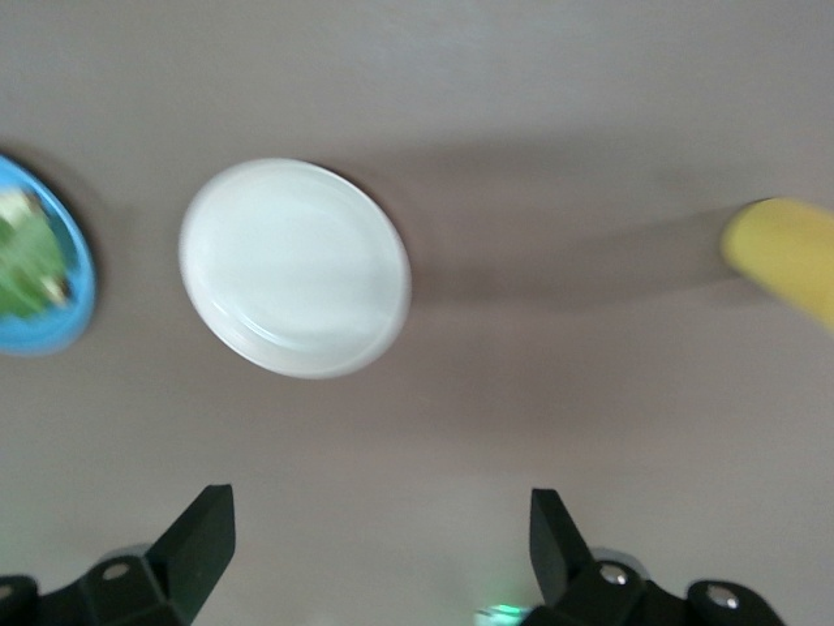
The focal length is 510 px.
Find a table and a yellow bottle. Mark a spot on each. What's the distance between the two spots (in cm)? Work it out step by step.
Table: at (377, 509), depth: about 58.3 cm
Yellow bottle: at (783, 253), depth: about 34.7 cm
Difference across the image: about 40.4 cm
Depth difference = 58.3 - 34.7 = 23.6 cm
Distance = sqrt(difference across the image^2 + depth difference^2) = sqrt(40.4^2 + 23.6^2) = 46.8 cm
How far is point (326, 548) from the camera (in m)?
0.617
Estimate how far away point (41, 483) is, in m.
0.611
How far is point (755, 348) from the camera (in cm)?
46.1
